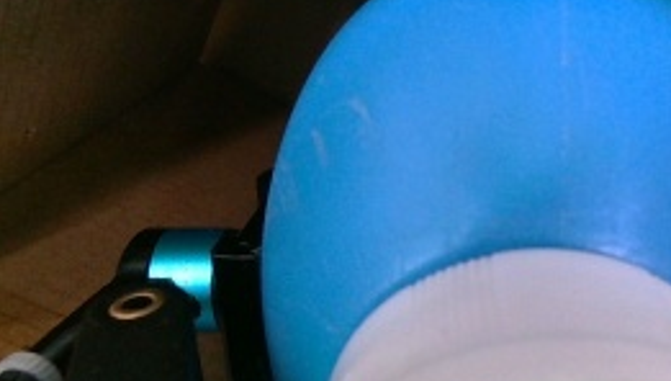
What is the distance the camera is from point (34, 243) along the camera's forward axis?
0.111 m

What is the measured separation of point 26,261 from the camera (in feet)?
0.352

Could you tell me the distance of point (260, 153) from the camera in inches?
7.17

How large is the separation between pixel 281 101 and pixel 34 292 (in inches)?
5.33

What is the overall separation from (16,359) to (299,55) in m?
0.156

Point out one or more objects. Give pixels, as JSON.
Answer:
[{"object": "blue bottle", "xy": [530, 122]}]

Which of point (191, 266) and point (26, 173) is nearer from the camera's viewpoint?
point (191, 266)

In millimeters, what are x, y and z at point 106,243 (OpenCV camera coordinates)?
(-45, 11, 120)

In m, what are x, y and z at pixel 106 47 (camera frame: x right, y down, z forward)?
(-0.050, -0.032, 0.133)

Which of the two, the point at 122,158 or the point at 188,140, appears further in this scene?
the point at 188,140

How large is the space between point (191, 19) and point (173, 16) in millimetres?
21

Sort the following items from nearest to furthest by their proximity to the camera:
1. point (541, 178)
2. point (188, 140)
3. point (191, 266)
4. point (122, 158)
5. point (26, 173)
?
1. point (541, 178)
2. point (191, 266)
3. point (26, 173)
4. point (122, 158)
5. point (188, 140)

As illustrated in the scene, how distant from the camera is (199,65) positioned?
212mm

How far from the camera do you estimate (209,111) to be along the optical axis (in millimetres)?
188

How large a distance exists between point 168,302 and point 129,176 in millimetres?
63

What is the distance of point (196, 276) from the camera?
0.096 meters

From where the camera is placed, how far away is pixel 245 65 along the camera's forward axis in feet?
0.731

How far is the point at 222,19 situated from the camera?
0.215 metres
